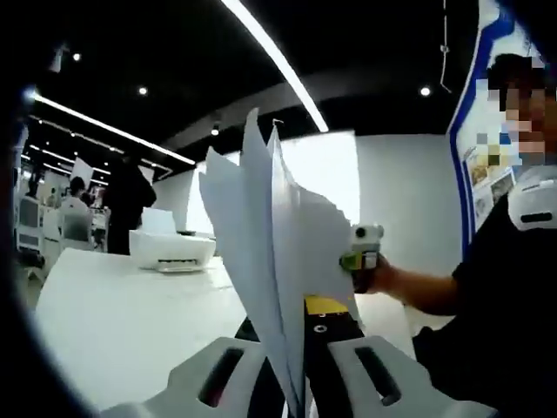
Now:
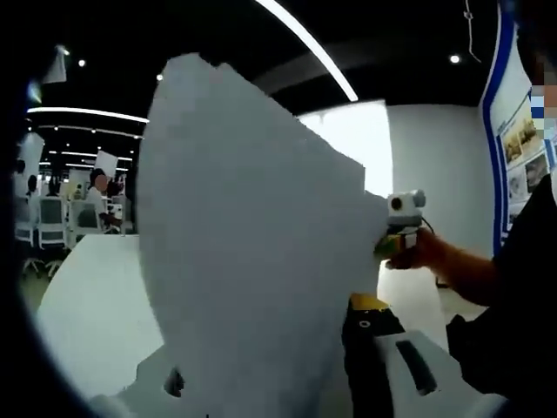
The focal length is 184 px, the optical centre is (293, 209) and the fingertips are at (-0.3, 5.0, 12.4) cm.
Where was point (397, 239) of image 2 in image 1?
[358, 257]
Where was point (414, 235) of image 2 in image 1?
[373, 258]
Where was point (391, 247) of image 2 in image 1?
[353, 262]
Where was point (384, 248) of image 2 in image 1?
[346, 261]
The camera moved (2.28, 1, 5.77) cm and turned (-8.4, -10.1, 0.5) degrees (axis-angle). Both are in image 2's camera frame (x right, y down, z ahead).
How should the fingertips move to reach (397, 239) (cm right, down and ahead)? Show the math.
Same point in image 1: (358, 257)
Lens distortion: too large to triangulate
Depth: about 23.2 cm
Right of the camera: about 14.9 cm
Down from the camera: about 4.3 cm
Offset = (right, down, depth) - fingertips = (14.9, 4.3, 23.2) - (-0.3, 5.0, 12.4) = (15.2, -0.7, 10.8) cm
Between the fingers? no
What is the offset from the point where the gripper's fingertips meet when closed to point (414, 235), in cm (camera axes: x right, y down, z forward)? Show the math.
Same point in image 1: (373, 258)
Lens distortion: too large to triangulate
Depth: about 27.0 cm
Right of the camera: about 21.3 cm
Down from the camera: about 4.6 cm
Offset = (right, down, depth) - fingertips = (21.3, 4.6, 27.0) - (-0.3, 5.0, 12.4) = (21.6, -0.4, 14.6) cm
Between the fingers? no
